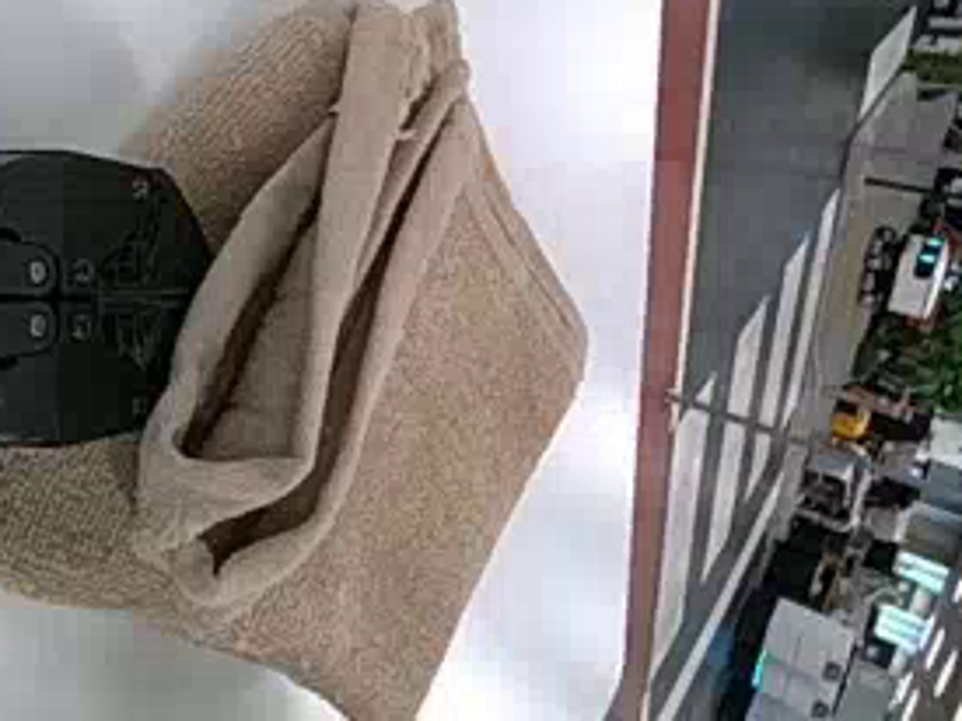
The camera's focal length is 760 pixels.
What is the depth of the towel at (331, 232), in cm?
23.8
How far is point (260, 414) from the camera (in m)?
0.20
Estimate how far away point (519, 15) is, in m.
0.32
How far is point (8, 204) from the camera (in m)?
0.15
